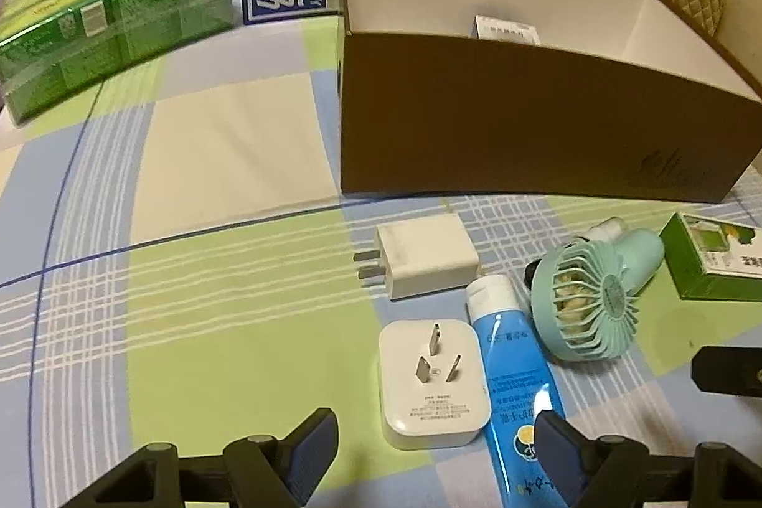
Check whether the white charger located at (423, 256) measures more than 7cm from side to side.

No.

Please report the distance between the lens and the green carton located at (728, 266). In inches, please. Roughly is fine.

The camera is 11in from the green carton located at (728, 266).

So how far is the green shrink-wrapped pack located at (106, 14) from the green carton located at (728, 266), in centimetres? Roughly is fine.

Approximately 57cm.

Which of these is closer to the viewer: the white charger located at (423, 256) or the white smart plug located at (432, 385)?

The white smart plug, it seems.

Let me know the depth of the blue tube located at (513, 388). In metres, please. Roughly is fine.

The camera is 0.23m from the blue tube located at (513, 388).

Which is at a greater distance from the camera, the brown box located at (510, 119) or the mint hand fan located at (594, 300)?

That's the brown box.

